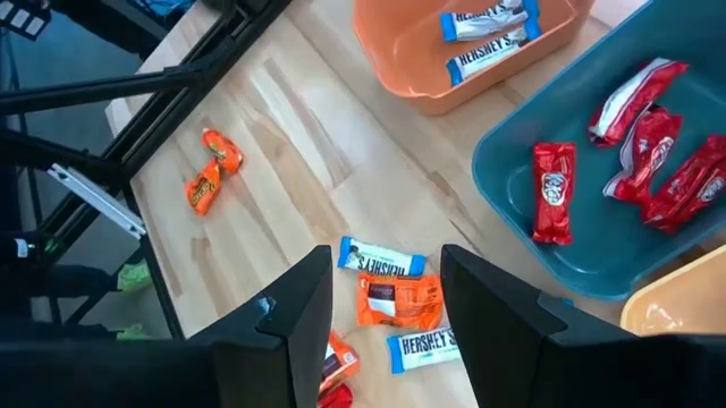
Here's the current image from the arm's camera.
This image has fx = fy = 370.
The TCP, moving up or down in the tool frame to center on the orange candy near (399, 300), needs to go 155 mm down.
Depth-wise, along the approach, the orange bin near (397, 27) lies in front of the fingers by 363 mm.
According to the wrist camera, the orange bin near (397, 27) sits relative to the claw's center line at 96 mm up.
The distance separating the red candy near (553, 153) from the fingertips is 267 mm.
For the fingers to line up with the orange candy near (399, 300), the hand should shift 25 mm to the right.
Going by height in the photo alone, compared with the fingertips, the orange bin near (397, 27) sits higher.
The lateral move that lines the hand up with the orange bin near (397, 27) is 30 mm to the right.
